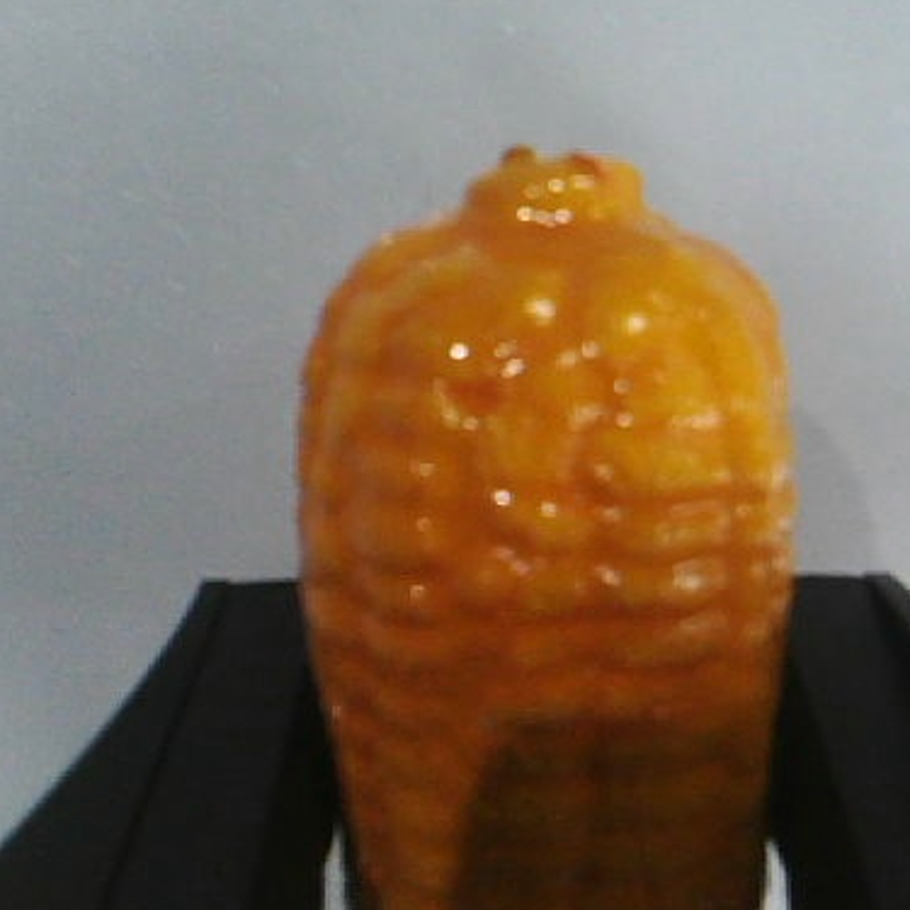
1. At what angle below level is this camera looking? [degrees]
77
